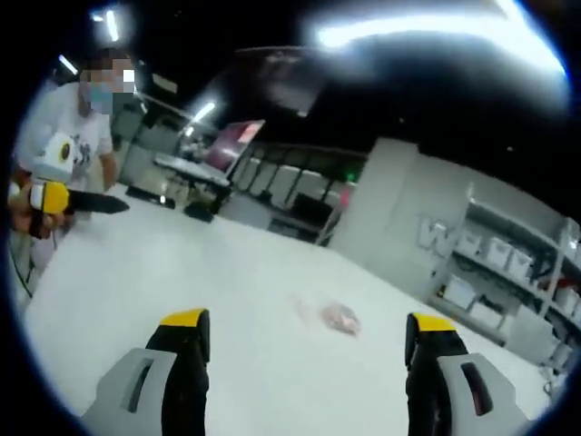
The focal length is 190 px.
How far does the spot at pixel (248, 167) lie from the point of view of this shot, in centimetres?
Roughly 530.0 cm.

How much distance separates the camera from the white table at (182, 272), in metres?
Approximately 0.240 m.

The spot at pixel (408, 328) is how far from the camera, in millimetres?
92 mm, roughly.

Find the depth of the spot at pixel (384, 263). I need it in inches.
Its depth is about 103.9 in.

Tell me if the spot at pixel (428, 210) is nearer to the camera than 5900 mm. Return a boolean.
True

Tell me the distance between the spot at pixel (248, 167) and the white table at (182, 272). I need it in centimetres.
Close to 554.4 cm.

